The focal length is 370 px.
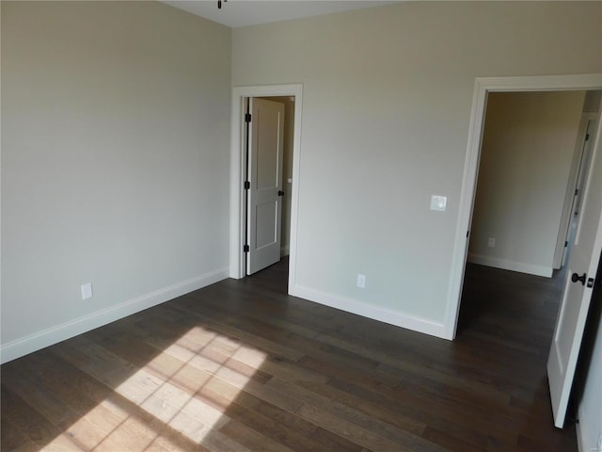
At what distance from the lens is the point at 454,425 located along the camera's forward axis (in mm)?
2139

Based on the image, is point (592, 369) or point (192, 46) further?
point (192, 46)

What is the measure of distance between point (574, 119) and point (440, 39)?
277 cm

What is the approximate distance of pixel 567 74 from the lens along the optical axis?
2.42m

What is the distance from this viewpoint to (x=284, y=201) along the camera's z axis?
5074 millimetres

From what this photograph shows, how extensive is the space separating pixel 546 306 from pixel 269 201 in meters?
3.27

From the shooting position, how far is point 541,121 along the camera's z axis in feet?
15.2

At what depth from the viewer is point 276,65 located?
358 centimetres

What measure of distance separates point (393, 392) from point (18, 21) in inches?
131

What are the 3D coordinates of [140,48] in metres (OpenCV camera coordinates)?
(-1.32, -1.45, 3.03)

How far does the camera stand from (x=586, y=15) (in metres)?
2.32

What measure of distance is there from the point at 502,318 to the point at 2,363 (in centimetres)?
410

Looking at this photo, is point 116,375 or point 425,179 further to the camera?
point 425,179

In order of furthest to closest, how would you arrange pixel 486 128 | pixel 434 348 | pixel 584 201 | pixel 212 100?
pixel 486 128 > pixel 212 100 > pixel 434 348 > pixel 584 201

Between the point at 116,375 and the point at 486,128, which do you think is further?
the point at 486,128

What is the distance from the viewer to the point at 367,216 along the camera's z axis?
3338 mm

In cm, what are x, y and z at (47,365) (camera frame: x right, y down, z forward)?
(-173, 96, 253)

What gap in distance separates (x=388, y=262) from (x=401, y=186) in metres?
0.68

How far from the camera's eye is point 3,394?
7.31ft

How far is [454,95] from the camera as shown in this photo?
110 inches

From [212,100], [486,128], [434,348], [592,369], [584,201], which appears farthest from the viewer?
[486,128]

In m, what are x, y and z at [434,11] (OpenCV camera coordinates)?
(1.00, -1.61, 2.78)

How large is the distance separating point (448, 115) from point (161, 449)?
114 inches
